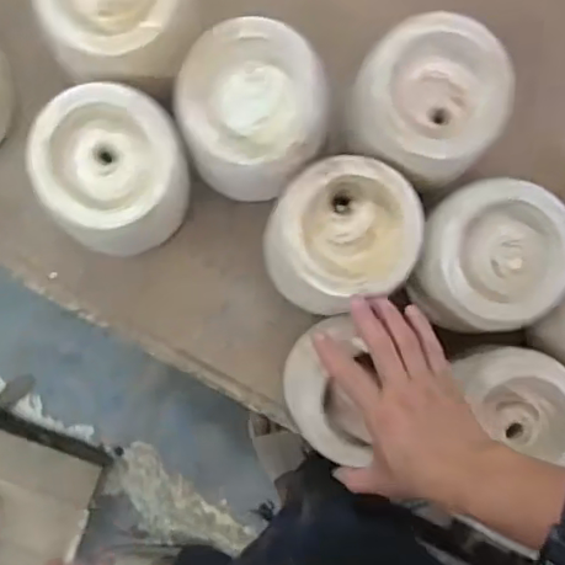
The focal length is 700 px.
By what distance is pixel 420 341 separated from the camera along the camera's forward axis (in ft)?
1.915

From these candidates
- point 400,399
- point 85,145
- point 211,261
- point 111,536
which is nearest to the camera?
point 400,399

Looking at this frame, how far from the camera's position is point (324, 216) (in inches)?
25.05

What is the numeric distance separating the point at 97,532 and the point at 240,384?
71.9 cm

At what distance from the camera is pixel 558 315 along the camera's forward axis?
66.9 centimetres

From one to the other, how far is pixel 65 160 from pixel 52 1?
12.6 cm

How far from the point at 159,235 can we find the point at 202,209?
0.052 meters

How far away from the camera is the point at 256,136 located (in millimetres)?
639

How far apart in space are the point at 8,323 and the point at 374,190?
89.3 centimetres

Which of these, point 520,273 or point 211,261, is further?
point 211,261

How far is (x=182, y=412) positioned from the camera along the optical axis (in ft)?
4.348

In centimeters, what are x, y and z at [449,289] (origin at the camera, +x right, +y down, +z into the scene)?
(14.4, 1.0, 62.3)

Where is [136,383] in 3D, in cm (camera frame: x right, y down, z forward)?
(-28.2, 19.6, 131.7)

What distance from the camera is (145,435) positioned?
131.6 centimetres

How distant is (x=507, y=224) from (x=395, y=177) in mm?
112

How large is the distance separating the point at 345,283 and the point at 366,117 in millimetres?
146

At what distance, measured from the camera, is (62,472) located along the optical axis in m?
1.189

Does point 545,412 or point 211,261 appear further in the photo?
point 211,261

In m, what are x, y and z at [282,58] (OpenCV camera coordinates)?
(-0.002, -0.180, 0.626)

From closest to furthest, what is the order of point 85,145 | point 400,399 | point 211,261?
point 400,399
point 85,145
point 211,261

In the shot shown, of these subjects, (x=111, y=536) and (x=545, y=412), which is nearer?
(x=545, y=412)

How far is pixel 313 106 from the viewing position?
0.633 m

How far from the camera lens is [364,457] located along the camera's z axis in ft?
1.980
